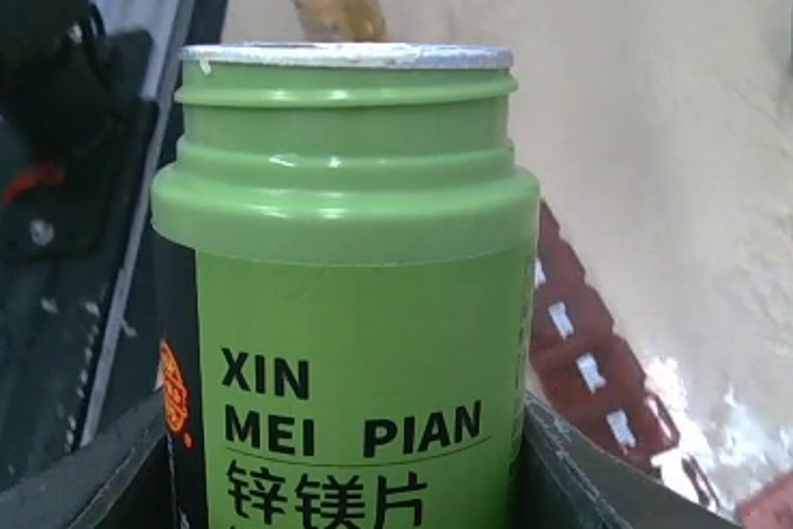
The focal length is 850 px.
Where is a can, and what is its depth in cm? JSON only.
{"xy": [344, 207], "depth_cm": 8.6}
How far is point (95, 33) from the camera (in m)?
0.589
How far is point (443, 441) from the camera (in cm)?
9.7
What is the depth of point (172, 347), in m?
0.102
